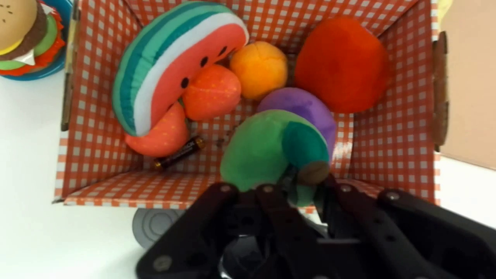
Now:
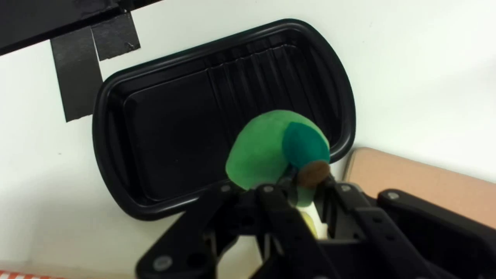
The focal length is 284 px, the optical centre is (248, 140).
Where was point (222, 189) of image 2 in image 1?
on the gripper
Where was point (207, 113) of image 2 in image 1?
out of view
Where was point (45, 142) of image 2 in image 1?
out of view
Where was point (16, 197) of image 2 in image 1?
out of view
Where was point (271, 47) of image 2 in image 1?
out of view
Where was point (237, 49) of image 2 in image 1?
out of view
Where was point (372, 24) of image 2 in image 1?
out of view
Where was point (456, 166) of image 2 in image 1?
out of view
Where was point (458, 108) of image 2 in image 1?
out of view
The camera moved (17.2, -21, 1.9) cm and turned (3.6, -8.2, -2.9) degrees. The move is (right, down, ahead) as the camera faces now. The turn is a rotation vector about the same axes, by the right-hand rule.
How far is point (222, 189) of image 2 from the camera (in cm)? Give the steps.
Match in image 1: it moves with the camera, so can't triangulate
Estimated depth ≈ 12.3 cm
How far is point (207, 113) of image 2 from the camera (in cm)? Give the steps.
Match in image 1: out of view, so can't triangulate
Estimated depth ≈ 30.0 cm
